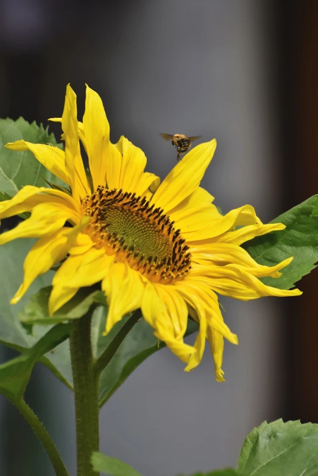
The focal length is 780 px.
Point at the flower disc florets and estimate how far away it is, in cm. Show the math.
Location: (136, 234)
Endpoints: (88, 195), (186, 273)
Size in the image = sqrt((186 - 88)**2 + (273 - 195)**2) = 125 px
True size ~ 5.8 cm
Distance from the camera = focal length * true size / size in the image = 780 * 5.8 / 125 = 36.2 cm
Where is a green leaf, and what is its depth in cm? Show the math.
Location: (126, 351)
Endpoints: (99, 385), (190, 320)
Size in the image = sqrt((190 - 99)**2 + (385 - 320)**2) = 112 px
True size ~ 5.9 cm
Distance from the camera = focal length * true size / size in the image = 780 * 5.9 / 112 = 41.1 cm
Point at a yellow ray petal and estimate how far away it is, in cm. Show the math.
Location: (70, 137)
Endpoints: (69, 84), (76, 199)
Size in the image = sqrt((76 - 69)**2 + (199 - 84)**2) = 115 px
True size ~ 4.7 cm
Distance from the camera = focal length * true size / size in the image = 780 * 4.7 / 115 = 31.9 cm
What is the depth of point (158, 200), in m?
0.39
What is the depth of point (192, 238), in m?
0.38
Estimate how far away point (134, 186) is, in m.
0.38
